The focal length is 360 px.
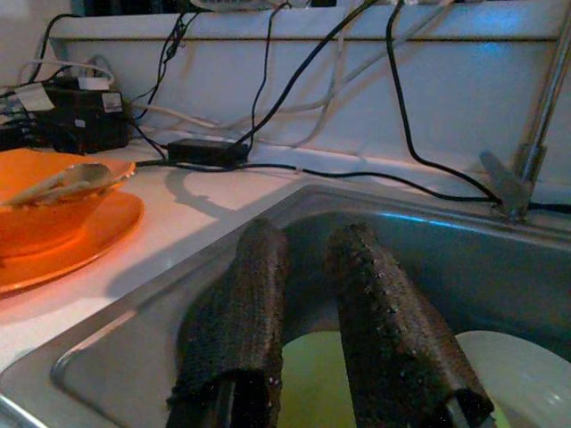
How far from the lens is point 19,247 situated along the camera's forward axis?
27.6 cm

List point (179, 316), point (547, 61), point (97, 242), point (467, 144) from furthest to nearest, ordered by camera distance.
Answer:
point (467, 144), point (547, 61), point (97, 242), point (179, 316)

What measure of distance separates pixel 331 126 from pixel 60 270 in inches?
15.21

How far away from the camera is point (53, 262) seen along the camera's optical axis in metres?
0.288

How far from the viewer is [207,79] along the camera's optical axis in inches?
23.26

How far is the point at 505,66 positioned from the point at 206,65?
1.388 ft

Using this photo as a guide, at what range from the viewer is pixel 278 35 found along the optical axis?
500 millimetres

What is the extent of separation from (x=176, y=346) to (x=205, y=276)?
76 millimetres

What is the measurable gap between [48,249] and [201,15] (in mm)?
420

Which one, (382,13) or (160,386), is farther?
(382,13)

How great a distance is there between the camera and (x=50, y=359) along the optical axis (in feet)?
0.654

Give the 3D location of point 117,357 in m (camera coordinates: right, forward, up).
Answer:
(-0.096, 0.205, -0.084)

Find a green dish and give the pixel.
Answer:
(309,374)

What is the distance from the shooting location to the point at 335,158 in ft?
1.744

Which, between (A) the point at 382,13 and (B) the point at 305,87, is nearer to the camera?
(A) the point at 382,13

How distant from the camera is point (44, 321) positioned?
9.18 inches

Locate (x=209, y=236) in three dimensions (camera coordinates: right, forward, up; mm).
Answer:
(-75, 357, -26)

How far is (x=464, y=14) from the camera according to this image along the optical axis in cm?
39.6
